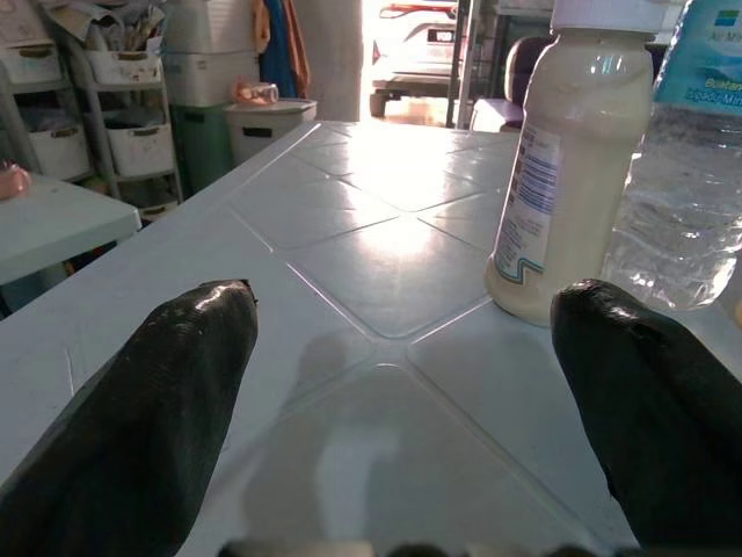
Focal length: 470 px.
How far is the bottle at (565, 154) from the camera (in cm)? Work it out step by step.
Physical span: about 4.6 cm
Opposite edges: (518, 144), (627, 169)
Span in the image = sqrt((627 - 518)^2 + (169 - 144)^2) = 112 px
Distance from the camera = focal length * physical span / span in the image = 470 * 4.6 / 112 = 19.3 cm
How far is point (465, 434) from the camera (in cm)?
17.6
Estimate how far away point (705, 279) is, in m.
0.230
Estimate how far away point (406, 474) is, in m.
0.159
